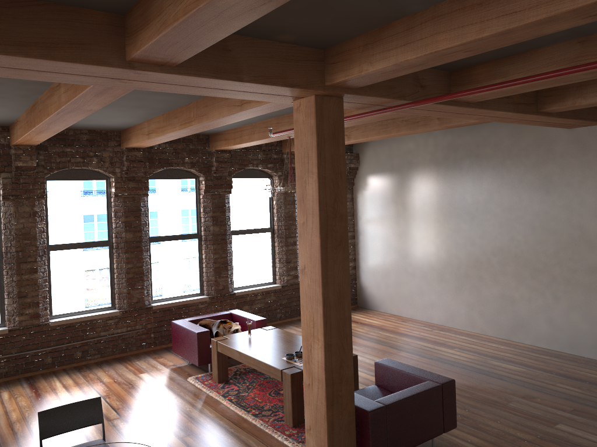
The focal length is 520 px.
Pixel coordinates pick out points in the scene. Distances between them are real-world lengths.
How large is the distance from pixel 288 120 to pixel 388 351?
3629 millimetres

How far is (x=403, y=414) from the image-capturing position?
4.27m

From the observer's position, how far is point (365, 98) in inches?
164

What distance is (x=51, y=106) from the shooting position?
15.3 ft

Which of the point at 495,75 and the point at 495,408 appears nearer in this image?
the point at 495,75

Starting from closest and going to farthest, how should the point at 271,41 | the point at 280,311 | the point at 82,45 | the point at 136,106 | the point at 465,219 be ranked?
the point at 82,45
the point at 271,41
the point at 136,106
the point at 465,219
the point at 280,311

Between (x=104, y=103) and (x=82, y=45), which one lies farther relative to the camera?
(x=104, y=103)

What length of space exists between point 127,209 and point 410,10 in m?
5.93

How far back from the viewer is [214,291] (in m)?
8.69

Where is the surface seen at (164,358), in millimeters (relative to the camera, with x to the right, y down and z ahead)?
(-1958, 2333, 7557)

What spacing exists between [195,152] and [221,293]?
241 cm

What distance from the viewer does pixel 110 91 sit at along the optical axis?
373 cm

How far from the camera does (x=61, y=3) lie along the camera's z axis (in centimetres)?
275

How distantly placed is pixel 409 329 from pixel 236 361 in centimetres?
306

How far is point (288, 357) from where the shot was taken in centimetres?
554

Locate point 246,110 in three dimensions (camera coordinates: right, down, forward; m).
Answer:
(-0.48, -0.83, 4.80)

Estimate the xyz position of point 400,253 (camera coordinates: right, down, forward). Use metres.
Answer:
(1.89, 1.00, 9.56)

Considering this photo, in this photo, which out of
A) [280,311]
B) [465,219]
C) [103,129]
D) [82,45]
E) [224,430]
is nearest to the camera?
[82,45]

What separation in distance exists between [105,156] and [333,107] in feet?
15.6

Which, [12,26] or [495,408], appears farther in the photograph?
[495,408]

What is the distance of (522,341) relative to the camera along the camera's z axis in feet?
25.1

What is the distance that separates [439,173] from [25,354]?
22.5 ft

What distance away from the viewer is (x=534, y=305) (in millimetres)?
7489
